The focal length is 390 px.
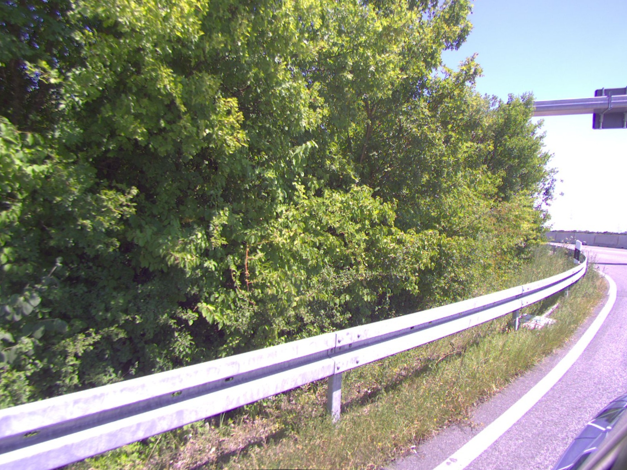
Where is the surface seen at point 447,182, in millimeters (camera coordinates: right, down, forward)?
(2104, -798, 6283)

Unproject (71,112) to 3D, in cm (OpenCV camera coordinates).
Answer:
(-186, -90, 286)

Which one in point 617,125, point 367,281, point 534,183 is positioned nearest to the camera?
point 367,281

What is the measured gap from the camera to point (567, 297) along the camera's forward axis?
822 centimetres

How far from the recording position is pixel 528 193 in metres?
15.1

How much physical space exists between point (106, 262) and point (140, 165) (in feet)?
2.77

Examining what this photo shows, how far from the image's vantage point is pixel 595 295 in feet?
29.0

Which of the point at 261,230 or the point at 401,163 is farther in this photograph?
the point at 401,163

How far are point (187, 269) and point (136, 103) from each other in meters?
1.29

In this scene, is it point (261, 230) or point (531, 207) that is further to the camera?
point (531, 207)

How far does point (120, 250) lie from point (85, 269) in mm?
286

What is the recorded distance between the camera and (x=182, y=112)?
2559mm

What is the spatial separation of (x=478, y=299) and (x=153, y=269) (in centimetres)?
620

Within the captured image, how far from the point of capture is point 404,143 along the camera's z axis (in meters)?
5.48

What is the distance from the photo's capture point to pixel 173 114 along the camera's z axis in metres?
2.52

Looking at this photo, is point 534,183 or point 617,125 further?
point 617,125

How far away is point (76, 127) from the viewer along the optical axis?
8.63 ft

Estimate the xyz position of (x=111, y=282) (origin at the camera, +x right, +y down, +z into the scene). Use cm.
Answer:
(-167, 38, 312)

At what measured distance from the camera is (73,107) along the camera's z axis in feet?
8.75

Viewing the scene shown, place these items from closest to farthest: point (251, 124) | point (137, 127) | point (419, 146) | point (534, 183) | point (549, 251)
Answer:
point (137, 127) < point (251, 124) < point (419, 146) < point (534, 183) < point (549, 251)

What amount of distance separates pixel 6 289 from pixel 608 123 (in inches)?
1025

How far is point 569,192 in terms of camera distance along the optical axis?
15772 mm

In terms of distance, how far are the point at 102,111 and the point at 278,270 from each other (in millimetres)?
1906
